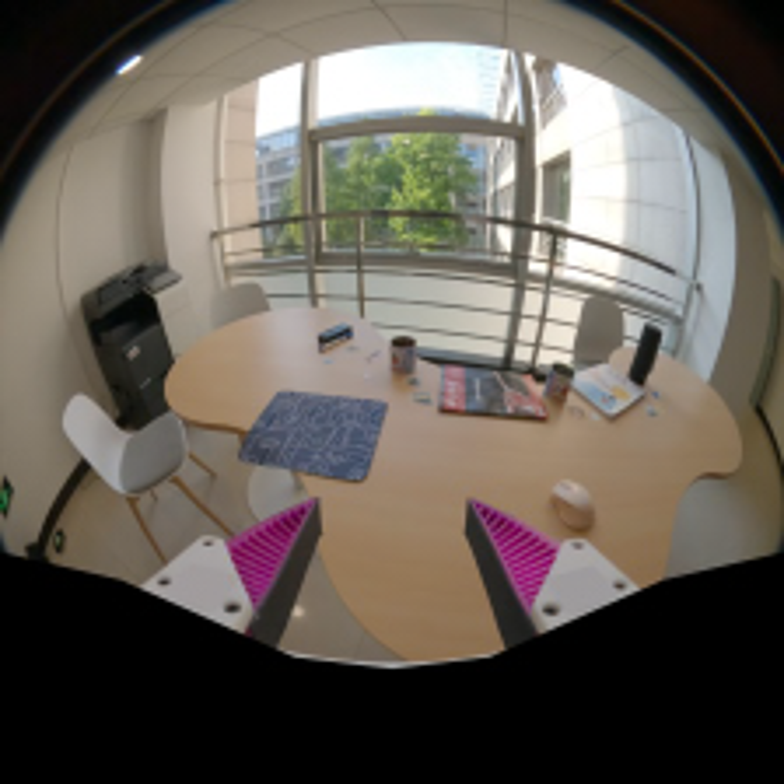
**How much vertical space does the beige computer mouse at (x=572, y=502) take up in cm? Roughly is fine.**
4

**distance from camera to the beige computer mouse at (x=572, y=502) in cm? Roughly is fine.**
45

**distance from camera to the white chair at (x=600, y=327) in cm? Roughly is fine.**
142

